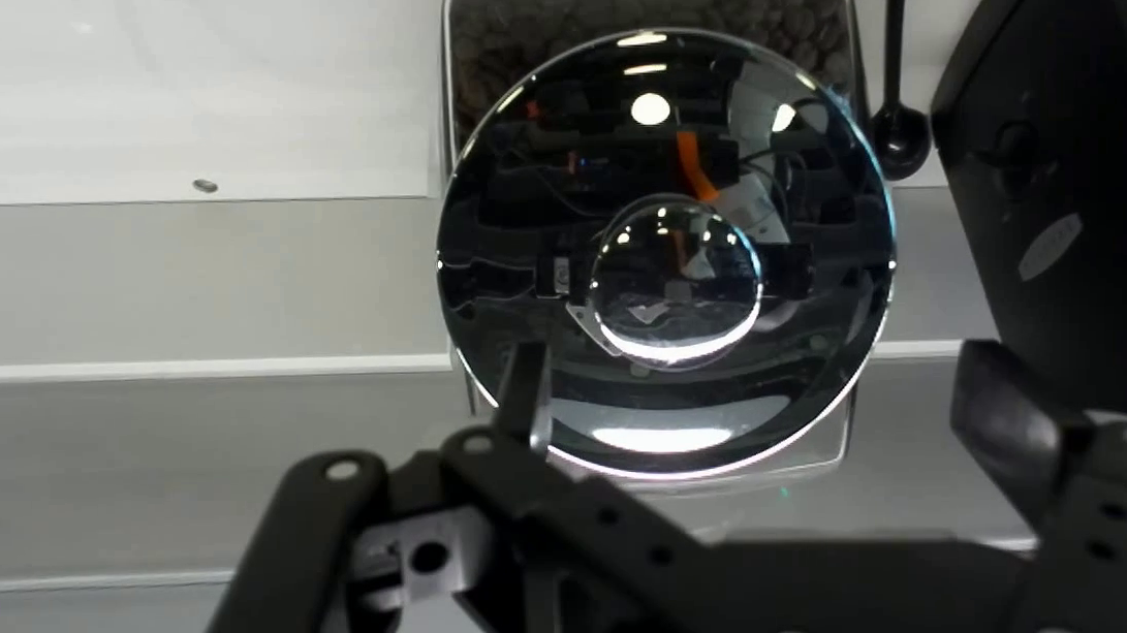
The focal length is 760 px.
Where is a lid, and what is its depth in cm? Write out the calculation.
Location: (667, 236)
Edge pixels: (438, 254), (894, 254)
Span in the image = 894 - 438 = 456 px
Actual span ≈ 12.4 cm
Depth = focal length × actual span / span in the image = 760 × 12.4 / 456 = 20.7 cm
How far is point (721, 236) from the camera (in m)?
0.20
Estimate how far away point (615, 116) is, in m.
0.20
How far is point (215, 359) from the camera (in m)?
0.39
